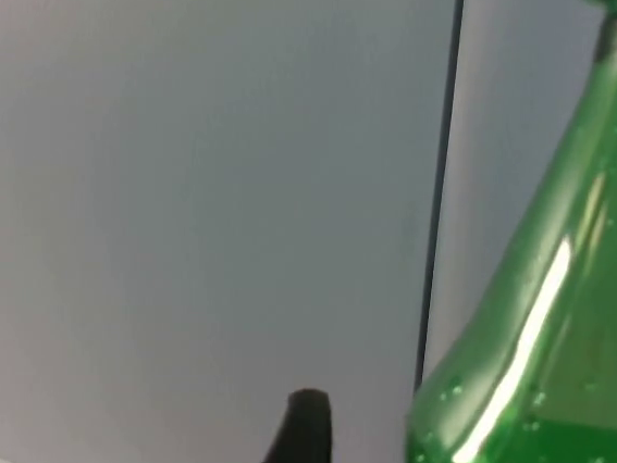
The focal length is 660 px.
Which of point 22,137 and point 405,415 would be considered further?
point 22,137

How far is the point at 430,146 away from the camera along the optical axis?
9.45 inches

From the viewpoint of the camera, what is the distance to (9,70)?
31.7 centimetres

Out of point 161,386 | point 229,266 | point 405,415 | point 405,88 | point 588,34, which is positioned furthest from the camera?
point 161,386

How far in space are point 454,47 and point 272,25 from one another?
70 millimetres

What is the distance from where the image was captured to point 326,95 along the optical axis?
0.831 ft

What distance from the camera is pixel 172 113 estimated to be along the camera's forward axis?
0.927 ft

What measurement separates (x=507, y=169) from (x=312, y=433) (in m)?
0.159

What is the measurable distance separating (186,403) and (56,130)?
0.141 meters

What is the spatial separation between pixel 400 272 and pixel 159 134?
0.120 metres

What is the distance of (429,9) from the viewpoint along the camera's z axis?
0.766ft

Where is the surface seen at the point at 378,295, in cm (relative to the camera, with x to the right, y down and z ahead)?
(2.7, 2.5, 25.7)

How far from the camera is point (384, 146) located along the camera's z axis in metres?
0.247

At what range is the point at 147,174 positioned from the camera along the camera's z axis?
0.293m

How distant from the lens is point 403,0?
0.237 meters

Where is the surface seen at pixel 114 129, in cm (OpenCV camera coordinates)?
(-8.6, -4.5, 29.6)

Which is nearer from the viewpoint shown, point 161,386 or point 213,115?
point 213,115

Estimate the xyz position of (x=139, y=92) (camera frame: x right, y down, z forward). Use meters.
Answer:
(-0.073, -0.060, 0.288)

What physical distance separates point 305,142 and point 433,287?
0.074m

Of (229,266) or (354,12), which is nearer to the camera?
(354,12)

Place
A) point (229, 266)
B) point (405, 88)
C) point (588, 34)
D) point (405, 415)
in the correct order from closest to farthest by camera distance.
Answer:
point (588, 34), point (405, 88), point (405, 415), point (229, 266)

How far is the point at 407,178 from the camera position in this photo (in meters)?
0.245

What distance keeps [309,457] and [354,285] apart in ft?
0.571
